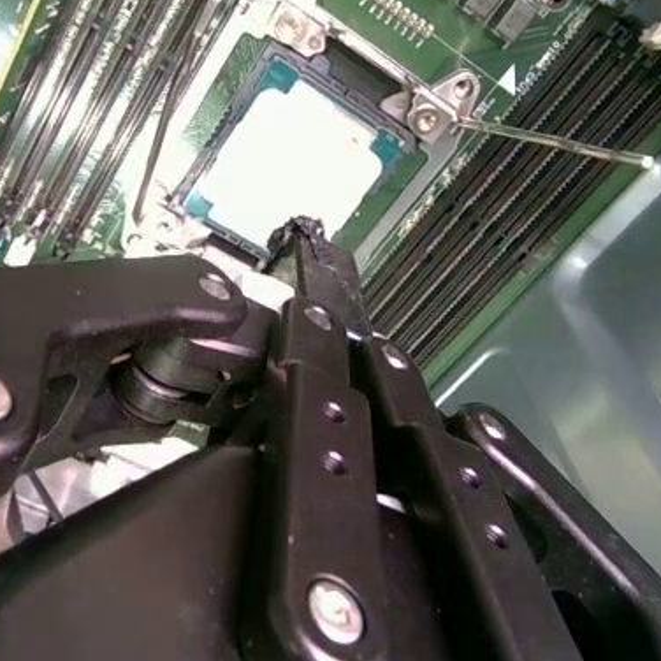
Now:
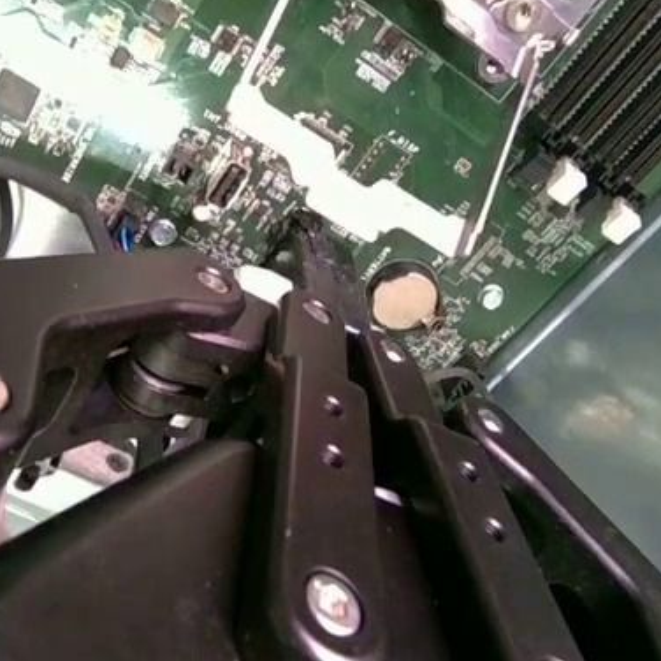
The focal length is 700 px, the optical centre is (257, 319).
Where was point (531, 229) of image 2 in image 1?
hidden
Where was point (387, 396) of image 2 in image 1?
on the gripper
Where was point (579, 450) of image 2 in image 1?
hidden
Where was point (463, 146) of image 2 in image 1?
hidden
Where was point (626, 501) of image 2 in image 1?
hidden
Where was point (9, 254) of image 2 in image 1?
out of view
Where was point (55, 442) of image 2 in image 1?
on the gripper
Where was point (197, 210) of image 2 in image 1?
hidden
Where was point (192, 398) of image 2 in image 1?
moved
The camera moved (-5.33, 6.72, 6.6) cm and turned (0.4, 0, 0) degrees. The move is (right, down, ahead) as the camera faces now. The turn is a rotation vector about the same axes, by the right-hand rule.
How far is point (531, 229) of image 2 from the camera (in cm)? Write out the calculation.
In image 1: hidden, so can't triangulate
Depth ≈ 20.3 cm
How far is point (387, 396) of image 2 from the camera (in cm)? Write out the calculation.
In image 1: it moves with the camera, so can't triangulate
Depth ≈ 11.5 cm
